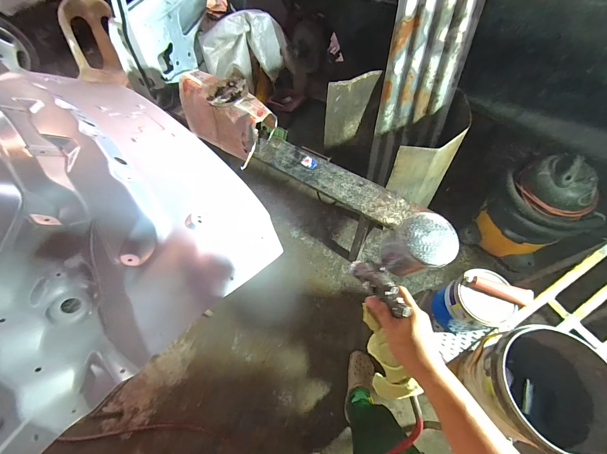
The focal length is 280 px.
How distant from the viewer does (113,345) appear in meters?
0.499

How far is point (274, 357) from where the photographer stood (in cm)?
136.6

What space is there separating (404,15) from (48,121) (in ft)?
4.554

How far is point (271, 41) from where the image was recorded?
201.4cm

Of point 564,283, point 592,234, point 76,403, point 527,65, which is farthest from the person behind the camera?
point 527,65

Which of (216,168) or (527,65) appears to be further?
(527,65)

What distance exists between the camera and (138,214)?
0.593m

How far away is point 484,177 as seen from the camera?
1559 mm

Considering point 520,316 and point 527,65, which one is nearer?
point 520,316

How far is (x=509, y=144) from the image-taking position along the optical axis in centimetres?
142.3

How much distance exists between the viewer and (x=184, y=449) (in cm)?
122.2

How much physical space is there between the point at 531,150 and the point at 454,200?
481 millimetres

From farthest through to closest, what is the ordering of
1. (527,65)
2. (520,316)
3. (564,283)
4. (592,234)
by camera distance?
(527,65), (592,234), (564,283), (520,316)

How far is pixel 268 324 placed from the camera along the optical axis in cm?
145.3

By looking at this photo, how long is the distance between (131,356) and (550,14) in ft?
5.921

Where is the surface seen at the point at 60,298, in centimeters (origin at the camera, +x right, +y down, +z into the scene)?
(-44.4, 13.0, 50.8)

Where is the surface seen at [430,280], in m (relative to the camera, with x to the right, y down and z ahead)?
(0.686, 0.288, 1.507)

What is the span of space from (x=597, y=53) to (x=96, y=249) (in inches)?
70.13

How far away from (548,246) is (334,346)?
1107 millimetres

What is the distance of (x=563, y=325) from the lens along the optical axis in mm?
835

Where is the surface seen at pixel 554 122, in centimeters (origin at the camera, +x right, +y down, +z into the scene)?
(111.1, -46.3, 123.3)

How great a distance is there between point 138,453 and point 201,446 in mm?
279

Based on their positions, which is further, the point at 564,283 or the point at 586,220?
the point at 586,220
